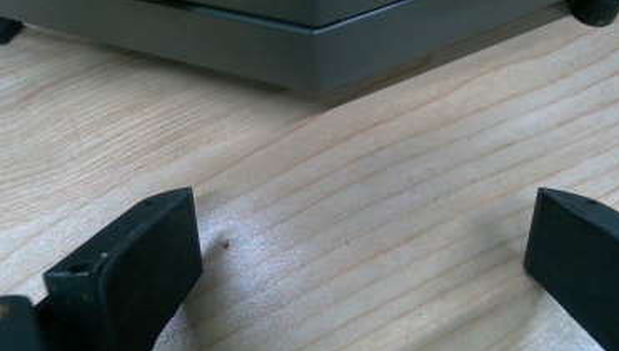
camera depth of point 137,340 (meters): 0.067
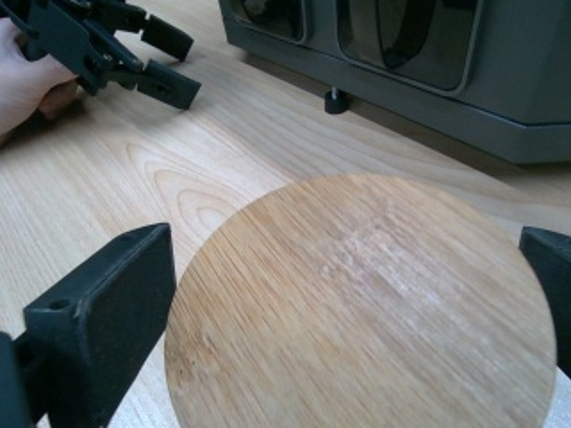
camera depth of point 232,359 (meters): 0.068
